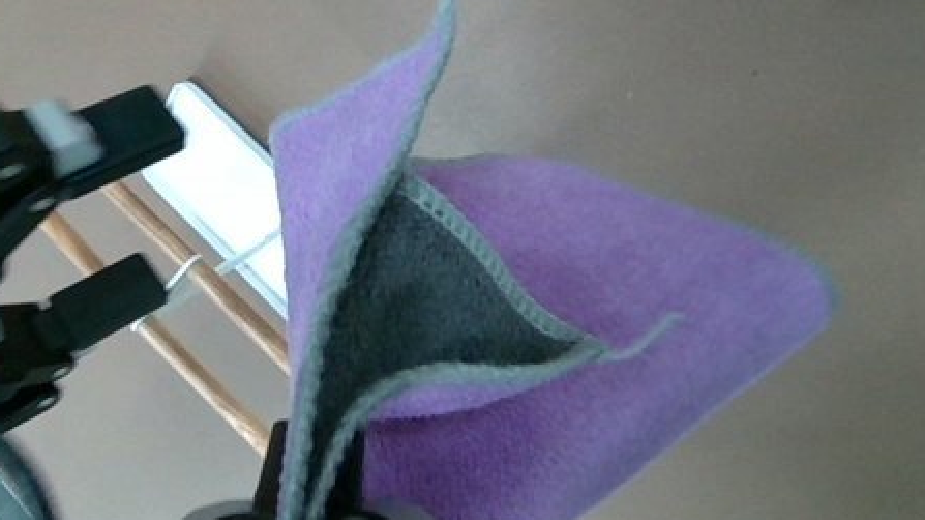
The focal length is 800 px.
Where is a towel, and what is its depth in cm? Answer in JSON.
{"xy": [522, 322], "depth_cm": 16.6}
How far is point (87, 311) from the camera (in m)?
0.30
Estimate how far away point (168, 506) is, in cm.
82.0
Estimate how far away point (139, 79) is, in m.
0.62
